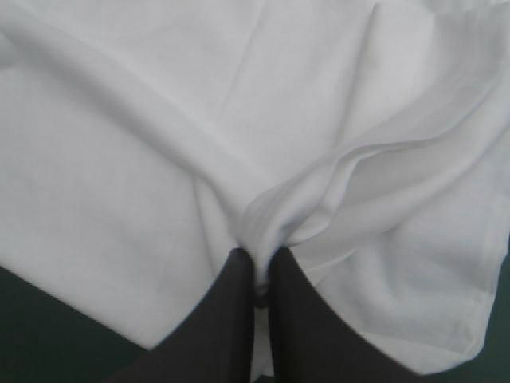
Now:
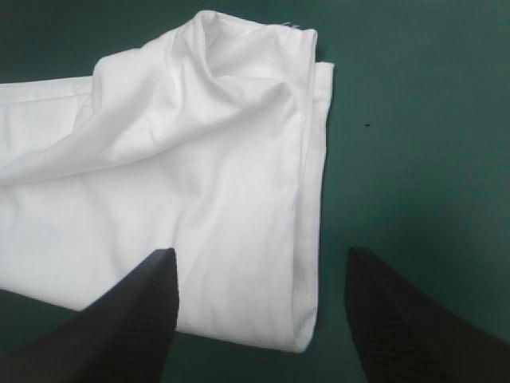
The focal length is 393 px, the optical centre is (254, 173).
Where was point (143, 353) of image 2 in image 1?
on the gripper
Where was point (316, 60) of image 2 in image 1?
out of view
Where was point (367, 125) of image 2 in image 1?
out of view
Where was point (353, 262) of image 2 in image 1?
on the gripper
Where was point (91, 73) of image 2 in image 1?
out of view
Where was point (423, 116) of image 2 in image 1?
out of view
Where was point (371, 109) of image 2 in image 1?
out of view
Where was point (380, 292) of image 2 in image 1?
on the gripper
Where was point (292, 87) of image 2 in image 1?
out of view
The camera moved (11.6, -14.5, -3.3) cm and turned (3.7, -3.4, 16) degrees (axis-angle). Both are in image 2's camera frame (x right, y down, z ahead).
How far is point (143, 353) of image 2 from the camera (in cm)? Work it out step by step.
Same point in image 1: it moves with the camera, so can't triangulate
Depth by eye ≈ 9.1 cm
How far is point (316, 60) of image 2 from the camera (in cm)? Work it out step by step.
Same point in image 1: out of view, so can't triangulate
Depth by eye ≈ 22.7 cm
